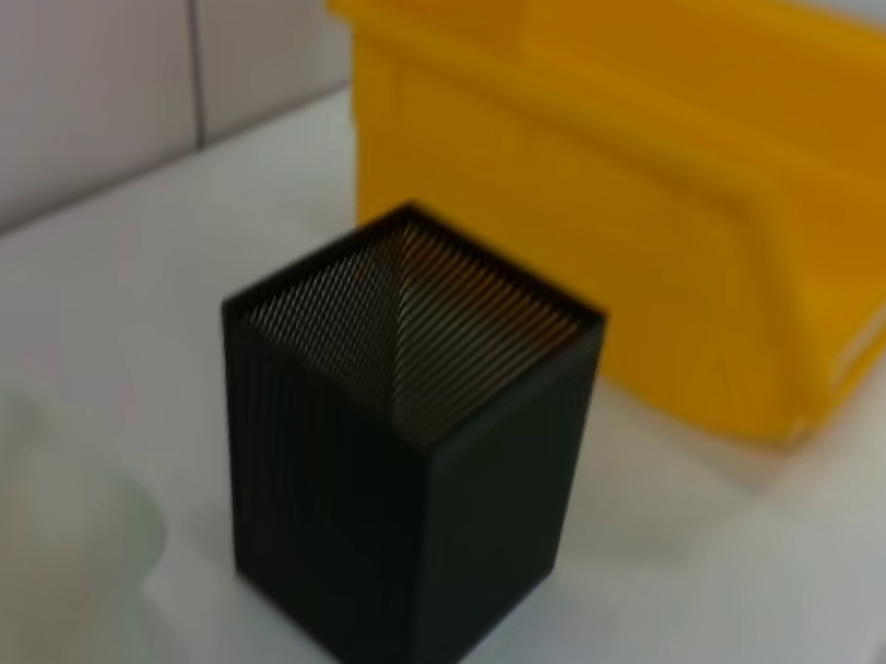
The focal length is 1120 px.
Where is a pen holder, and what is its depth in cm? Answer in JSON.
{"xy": [407, 498], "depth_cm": 26.1}
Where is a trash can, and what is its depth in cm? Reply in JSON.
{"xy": [659, 202], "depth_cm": 36.7}
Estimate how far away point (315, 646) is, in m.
0.327
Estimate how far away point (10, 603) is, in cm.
31.2
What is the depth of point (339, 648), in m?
0.319
